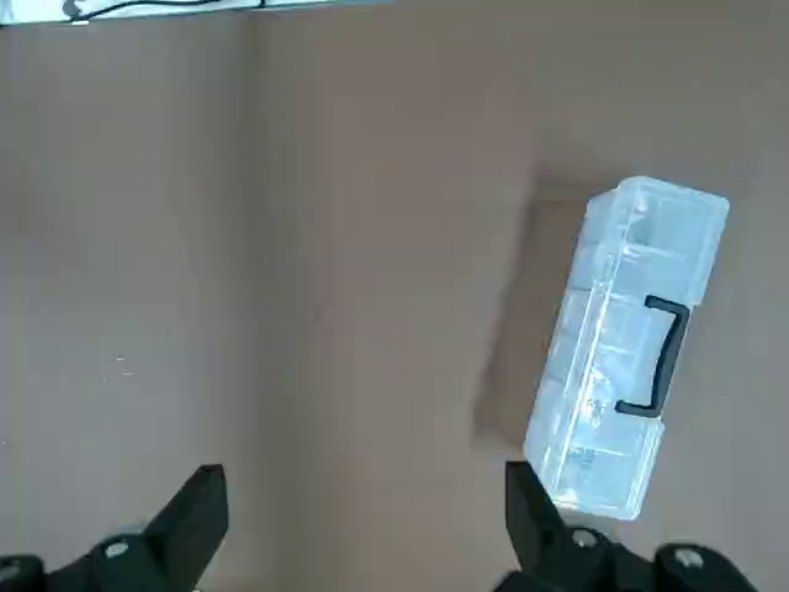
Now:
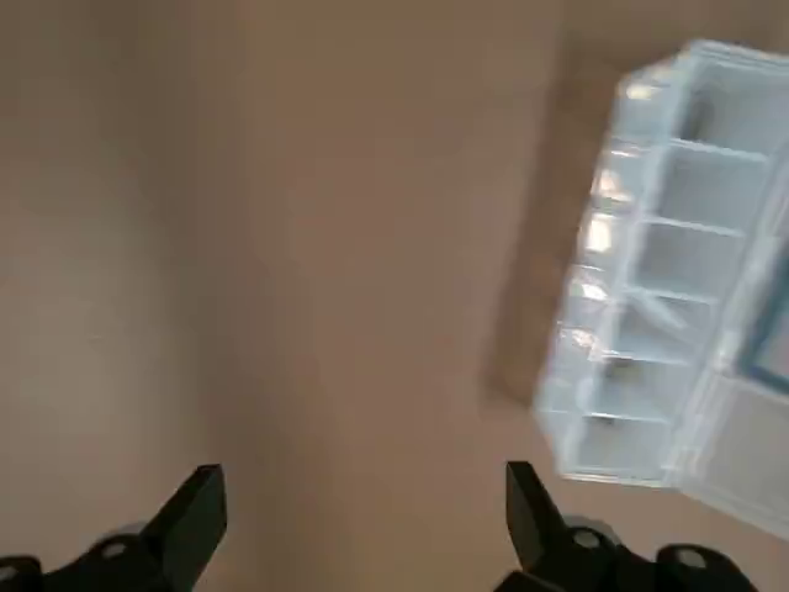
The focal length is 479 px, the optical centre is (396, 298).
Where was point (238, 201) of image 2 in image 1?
[311, 262]
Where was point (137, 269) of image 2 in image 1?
[229, 304]
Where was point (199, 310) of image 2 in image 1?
[268, 340]
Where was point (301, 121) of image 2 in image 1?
[364, 211]
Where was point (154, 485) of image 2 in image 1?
hidden
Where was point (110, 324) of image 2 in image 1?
[199, 345]
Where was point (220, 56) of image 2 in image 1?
[315, 164]
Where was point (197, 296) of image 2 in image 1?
[269, 329]
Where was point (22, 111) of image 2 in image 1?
[177, 189]
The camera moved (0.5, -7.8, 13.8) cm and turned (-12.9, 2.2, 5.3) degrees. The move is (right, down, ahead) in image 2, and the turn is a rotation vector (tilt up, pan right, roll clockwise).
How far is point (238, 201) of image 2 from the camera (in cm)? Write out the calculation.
Match in image 1: (311, 262)
Lens distortion: small
With the camera's turn undone = (311, 262) rotated by (12.9, -2.2, -5.3) degrees = (280, 159)
Disparity in x = 280 - 238 = 42 px
Pixels from centre = 280 - 396 = -116 px
Depth = (focal length * move right - pixels from centre * move ahead) / disparity = (479 * 0.5 - (-116) * 13.8) / 42 = (239.5 - (-1600.8)) / 42 = 1840.3 / 42 = 43.8 cm
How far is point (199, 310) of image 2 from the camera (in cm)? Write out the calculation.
Match in image 1: (268, 340)
Lens distortion: small
With the camera's turn undone = (268, 340) rotated by (12.9, -2.2, -5.3) degrees = (247, 244)
Disparity in y = 244 - 310 = -66 px
Pixels from centre = 244 - 298 = -54 px
Depth = (focal length * move down - pixels from centre * move ahead) / disparity = (479 * (-7.8) - (-54) * 13.8) / (-66) = (-3736.2 - (-745.2)) / (-66) = -2991 / (-66) = 45.3 cm
